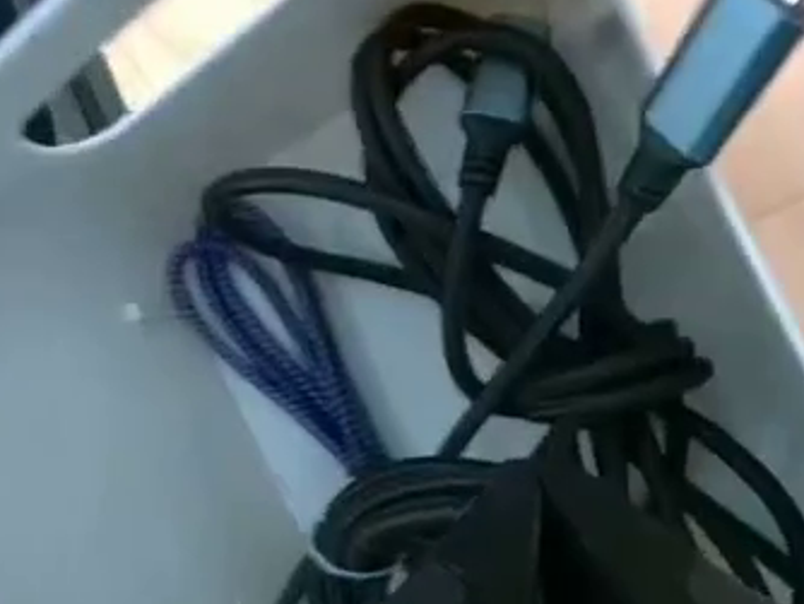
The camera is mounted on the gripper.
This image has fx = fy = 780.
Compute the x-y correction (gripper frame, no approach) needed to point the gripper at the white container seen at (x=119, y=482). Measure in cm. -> left 8.1 / down 2.6
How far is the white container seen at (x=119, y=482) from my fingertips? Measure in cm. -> 9.7
